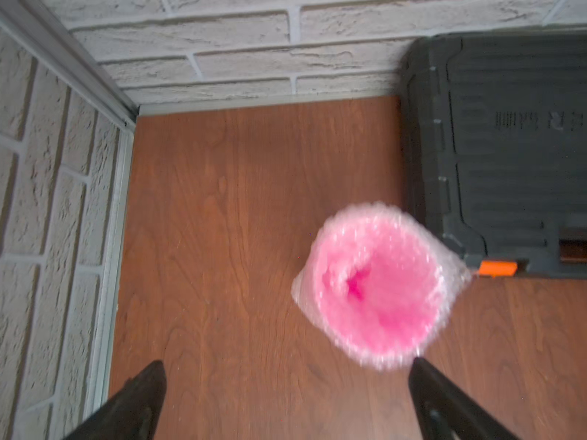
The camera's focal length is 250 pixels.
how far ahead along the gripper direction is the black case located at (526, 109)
Still 245 mm.

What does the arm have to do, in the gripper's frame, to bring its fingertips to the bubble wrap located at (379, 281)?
The hand-frame displacement from the fingertips to the bubble wrap located at (379, 281) is 68 mm to the right, 33 mm down and 87 mm forward.

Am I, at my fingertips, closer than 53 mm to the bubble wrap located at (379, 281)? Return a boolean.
false

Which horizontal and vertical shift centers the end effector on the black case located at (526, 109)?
You'd go 270 mm to the right and 72 mm up.

